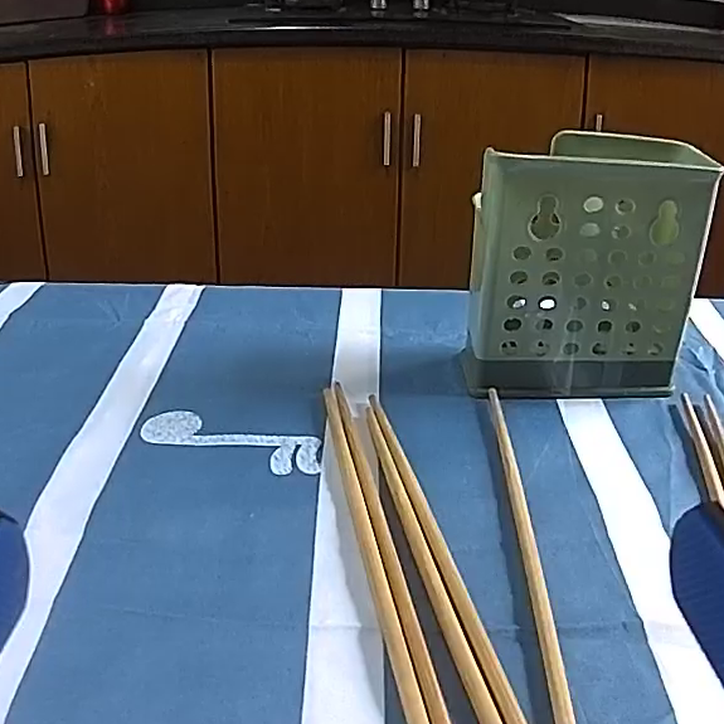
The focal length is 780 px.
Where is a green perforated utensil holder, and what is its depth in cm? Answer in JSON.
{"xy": [591, 238], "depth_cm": 39.3}
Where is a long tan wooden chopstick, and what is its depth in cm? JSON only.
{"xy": [345, 460], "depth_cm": 37.0}
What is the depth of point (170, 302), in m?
0.54
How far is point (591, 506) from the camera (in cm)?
34.0
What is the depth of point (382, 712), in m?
0.24
